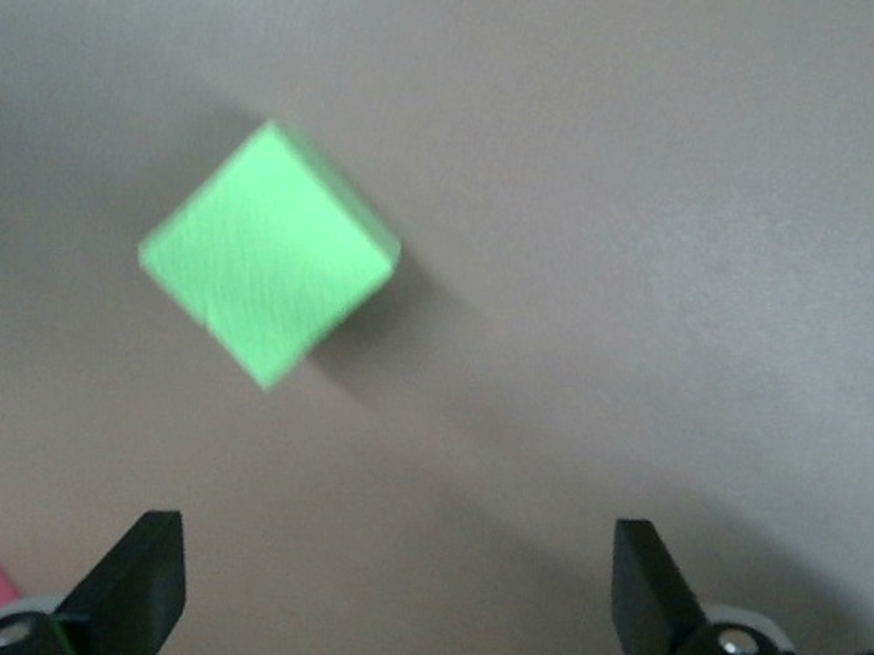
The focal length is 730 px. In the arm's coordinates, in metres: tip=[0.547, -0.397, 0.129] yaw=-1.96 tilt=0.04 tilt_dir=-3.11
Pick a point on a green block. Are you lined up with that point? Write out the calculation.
Green block: pixel (274, 251)
Where the gripper would land: (414, 390)
Error right in the image ≈ -0.041 m
Error up in the image ≈ 0.062 m
Image right, in the arm's axes = (cos(yaw), sin(yaw)) = (cos(-1.96), sin(-1.96)) = (-0.379, -0.925)
Image up, in the arm's axes = (-sin(yaw), cos(yaw)) = (0.925, -0.379)
Move = error right × image right + error up × image up = -0.041 × (-0.379, -0.925) + 0.062 × (0.925, -0.379) = (0.073, 0.014) m
New position = tip + move = (0.547, -0.397) + (0.073, 0.014) = (0.620, -0.383) m
Distance to move = √(0.073² + 0.014²) = 0.074 m
Lined up (within 0.02 m)? 0.074 ≥ 0.02, so no
